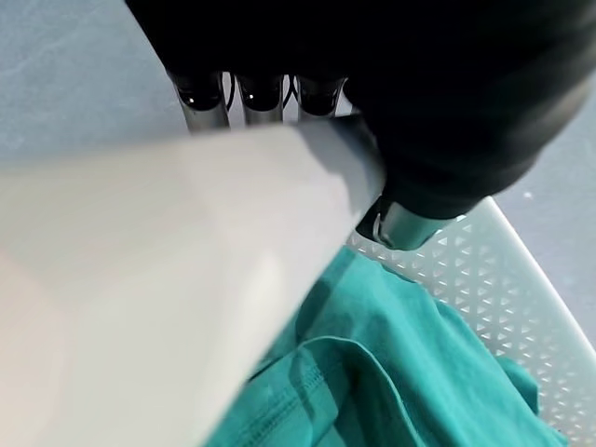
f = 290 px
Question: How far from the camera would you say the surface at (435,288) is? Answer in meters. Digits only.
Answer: 0.189

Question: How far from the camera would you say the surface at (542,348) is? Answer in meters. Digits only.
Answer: 0.181

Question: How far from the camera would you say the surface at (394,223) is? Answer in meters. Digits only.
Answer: 0.093

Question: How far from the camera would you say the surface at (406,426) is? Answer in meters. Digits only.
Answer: 0.125

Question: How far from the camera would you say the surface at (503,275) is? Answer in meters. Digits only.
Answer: 0.176

